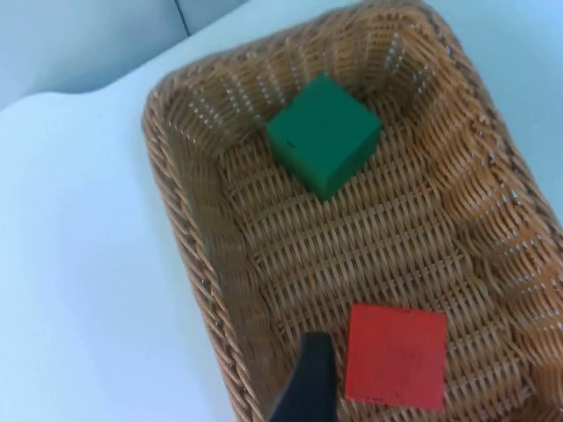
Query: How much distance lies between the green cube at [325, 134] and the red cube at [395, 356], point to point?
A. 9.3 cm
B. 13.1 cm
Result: B
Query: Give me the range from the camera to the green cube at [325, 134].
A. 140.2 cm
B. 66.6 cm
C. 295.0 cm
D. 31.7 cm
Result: D
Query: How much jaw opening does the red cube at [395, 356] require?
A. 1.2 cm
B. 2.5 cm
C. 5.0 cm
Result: C
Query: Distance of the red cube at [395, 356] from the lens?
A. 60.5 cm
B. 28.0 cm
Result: B
